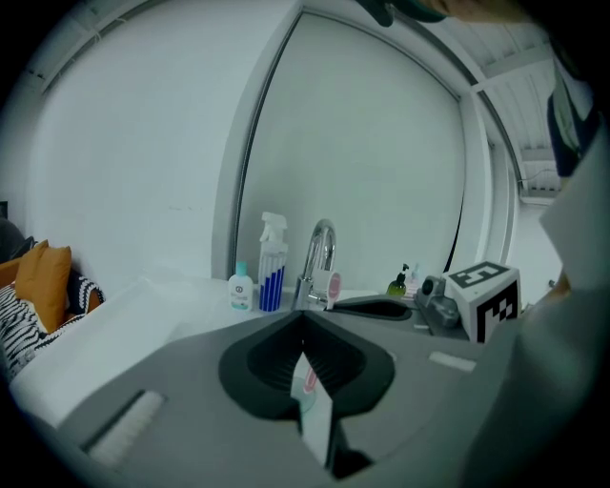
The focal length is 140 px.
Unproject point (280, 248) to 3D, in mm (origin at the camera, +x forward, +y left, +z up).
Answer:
(306, 53, -12)

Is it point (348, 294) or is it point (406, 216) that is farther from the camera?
point (406, 216)

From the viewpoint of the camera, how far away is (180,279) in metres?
0.35

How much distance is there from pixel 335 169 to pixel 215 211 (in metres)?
0.47

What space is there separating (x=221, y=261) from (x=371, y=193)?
659 mm

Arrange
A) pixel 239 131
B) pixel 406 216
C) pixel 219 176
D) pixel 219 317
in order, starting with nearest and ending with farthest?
pixel 219 317, pixel 219 176, pixel 239 131, pixel 406 216

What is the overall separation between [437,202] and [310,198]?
81.5 cm

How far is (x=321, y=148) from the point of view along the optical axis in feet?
1.71

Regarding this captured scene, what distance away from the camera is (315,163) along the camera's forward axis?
52.7 centimetres

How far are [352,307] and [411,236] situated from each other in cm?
75.0

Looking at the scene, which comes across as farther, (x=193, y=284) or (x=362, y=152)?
(x=362, y=152)

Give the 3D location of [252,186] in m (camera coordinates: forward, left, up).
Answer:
(0.500, 0.198, 0.212)

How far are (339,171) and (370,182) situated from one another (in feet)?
0.51

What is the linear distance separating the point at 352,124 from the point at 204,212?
68.6 cm

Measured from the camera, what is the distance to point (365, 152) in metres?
0.56

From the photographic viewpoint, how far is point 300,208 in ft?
1.80

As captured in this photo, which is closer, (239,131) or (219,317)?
(219,317)

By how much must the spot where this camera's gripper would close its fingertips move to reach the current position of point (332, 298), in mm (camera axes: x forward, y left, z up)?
(38, -21, -7)

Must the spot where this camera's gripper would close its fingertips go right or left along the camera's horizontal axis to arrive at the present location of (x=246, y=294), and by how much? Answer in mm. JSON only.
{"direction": "left", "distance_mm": 147}

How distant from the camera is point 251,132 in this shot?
45.8cm

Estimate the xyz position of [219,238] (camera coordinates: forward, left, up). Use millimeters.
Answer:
(408, 265, 13)

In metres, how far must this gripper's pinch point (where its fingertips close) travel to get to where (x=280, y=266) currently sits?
0.21

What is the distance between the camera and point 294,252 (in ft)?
1.89

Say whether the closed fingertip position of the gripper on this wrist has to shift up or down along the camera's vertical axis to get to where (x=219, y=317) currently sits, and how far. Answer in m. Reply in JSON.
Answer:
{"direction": "down", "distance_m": 0.125}

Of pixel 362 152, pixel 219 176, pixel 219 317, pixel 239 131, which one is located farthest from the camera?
pixel 362 152

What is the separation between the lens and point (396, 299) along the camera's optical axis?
0.15m

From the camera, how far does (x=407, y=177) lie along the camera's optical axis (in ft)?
2.03
